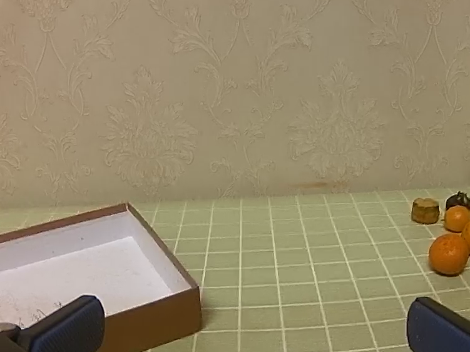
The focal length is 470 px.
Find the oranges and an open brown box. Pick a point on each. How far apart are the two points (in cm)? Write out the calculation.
Oranges: pixel (449, 254), depth ~ 43.3 cm
Open brown box: pixel (32, 266), depth ~ 48.1 cm
Offset across the image ~ 44.6 cm
Depth offset = 48.1 - 43.3 = 4.8 cm
Straight-line distance = sqrt(offset across the image**2 + depth offset**2) = sqrt(44.6**2 + 4.8**2) = 44.9 cm
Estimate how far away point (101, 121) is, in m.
0.617
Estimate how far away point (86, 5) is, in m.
0.558
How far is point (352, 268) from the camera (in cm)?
47.2
